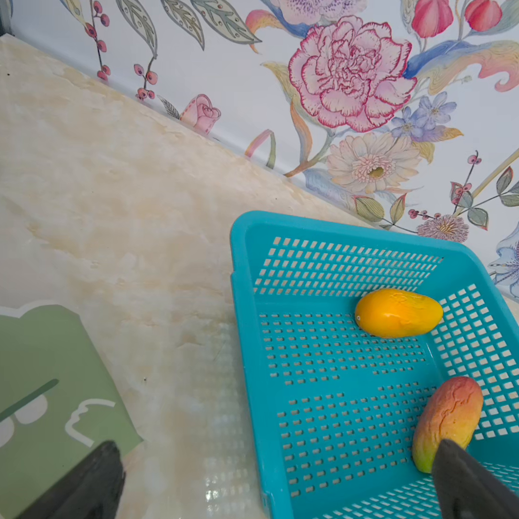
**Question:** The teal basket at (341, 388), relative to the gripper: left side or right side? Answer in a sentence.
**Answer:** Pretty sure it's right.

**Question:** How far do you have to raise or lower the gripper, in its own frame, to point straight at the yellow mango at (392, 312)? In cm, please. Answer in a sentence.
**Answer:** In the gripper frame, the vertical correction needed to align with the yellow mango at (392, 312) is 11.4 centimetres down.

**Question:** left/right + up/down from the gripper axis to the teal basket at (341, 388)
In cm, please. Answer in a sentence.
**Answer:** The sideways and vertical offset from the gripper's axis to the teal basket at (341, 388) is 7.0 centimetres to the right and 17.3 centimetres down.

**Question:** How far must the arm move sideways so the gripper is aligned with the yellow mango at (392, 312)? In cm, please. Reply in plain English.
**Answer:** Roughly 13.3 centimetres to the right for the yellow mango at (392, 312).

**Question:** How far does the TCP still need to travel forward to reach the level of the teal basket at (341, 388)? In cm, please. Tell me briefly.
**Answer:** Around 20.3 centimetres to go.

